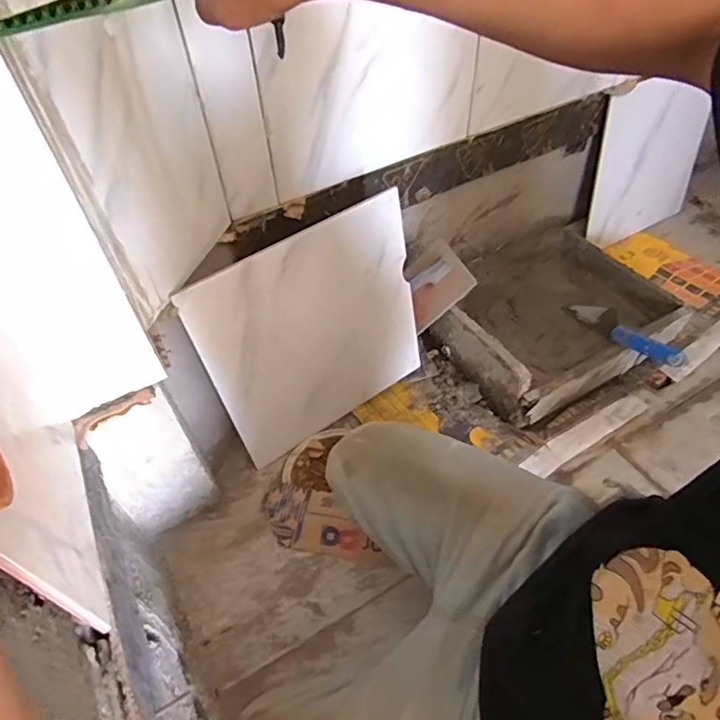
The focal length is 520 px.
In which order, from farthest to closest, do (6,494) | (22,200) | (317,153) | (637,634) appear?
1. (317,153)
2. (22,200)
3. (637,634)
4. (6,494)

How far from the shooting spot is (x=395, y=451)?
691 millimetres

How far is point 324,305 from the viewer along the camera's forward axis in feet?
3.107

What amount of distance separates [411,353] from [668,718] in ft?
2.724

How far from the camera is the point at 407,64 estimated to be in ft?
2.606

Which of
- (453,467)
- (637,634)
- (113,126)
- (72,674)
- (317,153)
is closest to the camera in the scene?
(637,634)

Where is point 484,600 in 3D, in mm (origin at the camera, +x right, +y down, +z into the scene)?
(136, 263, 561)

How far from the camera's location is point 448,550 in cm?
61.2

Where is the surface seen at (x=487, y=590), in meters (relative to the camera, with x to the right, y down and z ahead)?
(0.141, 0.255, 0.566)

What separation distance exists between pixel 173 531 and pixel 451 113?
0.891 m

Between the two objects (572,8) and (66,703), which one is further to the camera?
(66,703)

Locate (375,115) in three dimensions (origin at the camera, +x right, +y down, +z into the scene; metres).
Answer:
(0.025, -0.401, 0.854)

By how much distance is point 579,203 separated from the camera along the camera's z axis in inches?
52.81

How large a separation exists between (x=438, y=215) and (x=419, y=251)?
8.9 cm

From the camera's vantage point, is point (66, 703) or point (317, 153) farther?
point (317, 153)

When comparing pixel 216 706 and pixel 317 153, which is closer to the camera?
pixel 216 706

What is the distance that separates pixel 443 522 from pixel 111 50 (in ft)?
2.074

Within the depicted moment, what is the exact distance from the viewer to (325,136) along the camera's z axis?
85.0cm

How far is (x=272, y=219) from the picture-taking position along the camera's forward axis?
0.862 m

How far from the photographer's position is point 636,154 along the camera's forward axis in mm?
1240

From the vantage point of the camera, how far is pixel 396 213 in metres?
0.868

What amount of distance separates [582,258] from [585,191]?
0.717ft

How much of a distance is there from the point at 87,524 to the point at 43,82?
412mm
